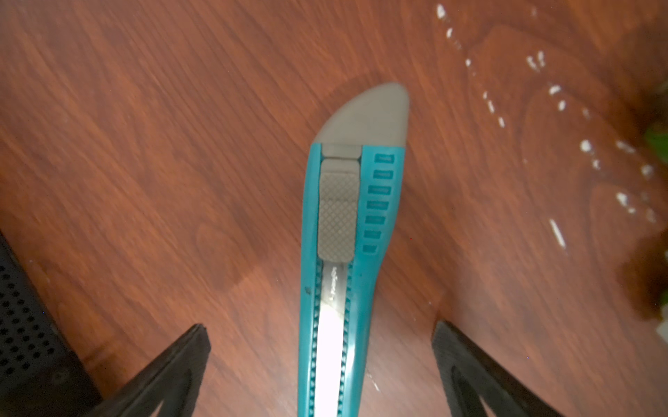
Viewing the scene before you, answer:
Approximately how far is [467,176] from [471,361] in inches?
2.28

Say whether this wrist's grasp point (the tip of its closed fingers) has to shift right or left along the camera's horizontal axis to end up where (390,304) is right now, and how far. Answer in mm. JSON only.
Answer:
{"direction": "right", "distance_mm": 28}

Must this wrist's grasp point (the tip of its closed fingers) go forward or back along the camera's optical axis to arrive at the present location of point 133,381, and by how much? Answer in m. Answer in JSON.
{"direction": "back", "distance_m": 0.028}

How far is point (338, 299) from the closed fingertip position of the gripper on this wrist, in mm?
18

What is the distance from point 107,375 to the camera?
0.14 meters

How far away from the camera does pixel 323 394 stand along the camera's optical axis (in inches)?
3.88

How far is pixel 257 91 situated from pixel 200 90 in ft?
0.09

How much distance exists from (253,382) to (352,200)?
4.06 inches

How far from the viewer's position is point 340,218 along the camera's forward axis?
0.269ft

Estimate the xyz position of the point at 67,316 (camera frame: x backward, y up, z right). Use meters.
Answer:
(-0.134, -0.060, -0.147)

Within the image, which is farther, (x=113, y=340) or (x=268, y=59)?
(x=113, y=340)

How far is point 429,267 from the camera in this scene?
9.4 cm

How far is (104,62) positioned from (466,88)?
0.518ft

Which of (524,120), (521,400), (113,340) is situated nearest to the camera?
(521,400)

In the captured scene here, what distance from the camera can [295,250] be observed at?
10.4 centimetres

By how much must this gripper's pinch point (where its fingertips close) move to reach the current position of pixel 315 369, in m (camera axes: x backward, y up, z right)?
(-0.002, -0.013, -0.004)

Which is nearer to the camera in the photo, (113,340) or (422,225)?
(422,225)

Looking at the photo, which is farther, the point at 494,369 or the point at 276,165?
the point at 276,165

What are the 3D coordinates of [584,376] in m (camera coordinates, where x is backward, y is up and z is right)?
(-0.089, -0.061, 0.100)

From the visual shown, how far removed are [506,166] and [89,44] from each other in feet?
0.61

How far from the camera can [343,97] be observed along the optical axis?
0.09m

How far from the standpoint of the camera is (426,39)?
84mm

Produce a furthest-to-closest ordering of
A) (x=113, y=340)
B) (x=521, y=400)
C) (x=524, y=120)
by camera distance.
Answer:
(x=113, y=340)
(x=524, y=120)
(x=521, y=400)

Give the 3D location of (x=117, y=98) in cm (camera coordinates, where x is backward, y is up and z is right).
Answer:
(-11.1, 4.7, -9.7)

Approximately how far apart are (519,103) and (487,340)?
8.5cm

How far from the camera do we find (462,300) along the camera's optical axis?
9.4 centimetres

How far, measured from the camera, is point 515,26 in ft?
0.26
